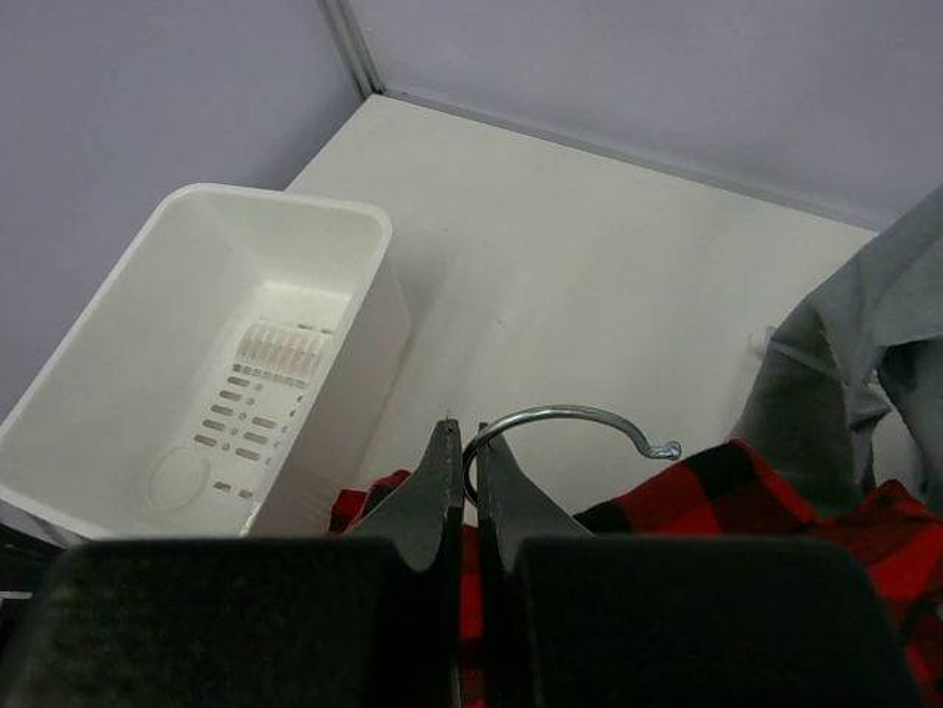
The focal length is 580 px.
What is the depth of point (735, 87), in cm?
59.2
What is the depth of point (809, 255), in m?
0.614
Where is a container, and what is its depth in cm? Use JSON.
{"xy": [208, 401], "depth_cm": 64.4}
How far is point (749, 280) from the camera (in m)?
0.613
